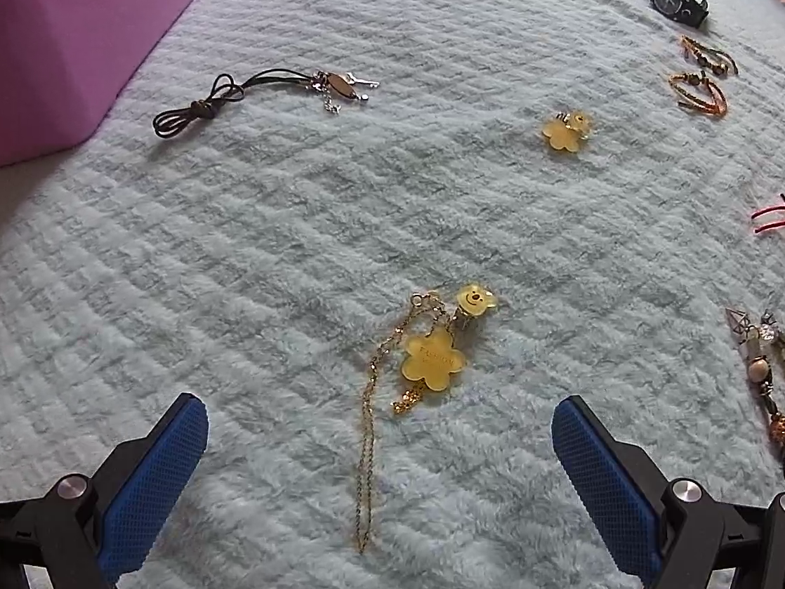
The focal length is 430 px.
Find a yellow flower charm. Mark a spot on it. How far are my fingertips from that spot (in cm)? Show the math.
Where the fingertips would meet: pixel (380, 389), depth: about 13.1 cm
Yellow flower charm: pixel (433, 360), depth: about 13.7 cm
Forward = object depth - fingertip depth = 13.7 - 13.1 = 0.6 cm
Right of the fingertips: about 1.7 cm
Down from the fingertips: about -0.8 cm
Straight-line distance = sqrt(forward^2 + right^2 + down^2) = sqrt(0.6^2 + 1.7^2 + (-0.8)^2) = 2.0 cm
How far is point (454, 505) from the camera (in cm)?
11.2
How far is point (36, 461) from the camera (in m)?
0.113
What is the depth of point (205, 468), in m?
0.117
